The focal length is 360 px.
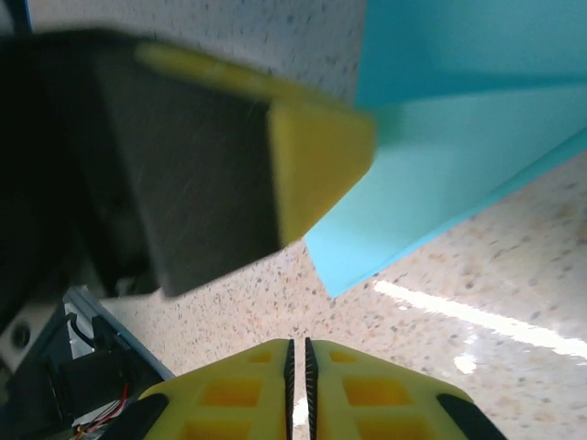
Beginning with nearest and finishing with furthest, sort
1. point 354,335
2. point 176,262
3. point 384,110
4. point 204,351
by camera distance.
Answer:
point 176,262
point 384,110
point 354,335
point 204,351

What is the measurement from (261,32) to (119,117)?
0.470 ft

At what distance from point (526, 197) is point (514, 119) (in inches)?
0.99

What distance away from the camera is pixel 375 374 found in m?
0.069

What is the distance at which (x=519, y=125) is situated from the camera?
0.112 metres

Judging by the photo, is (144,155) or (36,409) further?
(36,409)

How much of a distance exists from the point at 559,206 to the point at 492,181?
21mm

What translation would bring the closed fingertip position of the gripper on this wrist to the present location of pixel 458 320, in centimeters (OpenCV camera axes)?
(6.1, 0.2, 4.4)

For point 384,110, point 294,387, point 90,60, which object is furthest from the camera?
point 294,387

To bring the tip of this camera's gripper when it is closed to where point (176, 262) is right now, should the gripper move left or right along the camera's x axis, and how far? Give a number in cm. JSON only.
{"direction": "left", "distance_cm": 3.0}

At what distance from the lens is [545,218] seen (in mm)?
112

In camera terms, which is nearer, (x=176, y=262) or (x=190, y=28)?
(x=176, y=262)

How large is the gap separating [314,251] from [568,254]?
0.348 feet

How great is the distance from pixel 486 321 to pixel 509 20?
0.100 m

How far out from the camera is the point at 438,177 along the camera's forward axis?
0.133 metres

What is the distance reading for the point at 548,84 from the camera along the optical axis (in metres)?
0.105

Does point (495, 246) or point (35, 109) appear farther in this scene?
point (495, 246)

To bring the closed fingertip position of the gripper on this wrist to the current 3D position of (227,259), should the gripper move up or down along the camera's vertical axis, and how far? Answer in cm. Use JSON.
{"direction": "up", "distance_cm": 2.6}

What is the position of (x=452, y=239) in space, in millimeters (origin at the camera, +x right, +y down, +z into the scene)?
(59, 6, 133)

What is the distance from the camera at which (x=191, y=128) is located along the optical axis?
0.236 feet

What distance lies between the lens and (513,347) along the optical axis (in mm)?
124

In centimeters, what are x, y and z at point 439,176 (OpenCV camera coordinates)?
(5.4, -1.8, 13.3)

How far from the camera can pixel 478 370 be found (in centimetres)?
13.4

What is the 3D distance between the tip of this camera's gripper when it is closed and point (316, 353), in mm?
16

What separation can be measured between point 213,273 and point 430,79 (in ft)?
0.338

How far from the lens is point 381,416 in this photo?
56 millimetres

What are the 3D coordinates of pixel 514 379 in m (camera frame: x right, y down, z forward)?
(0.077, 0.055, 0.126)
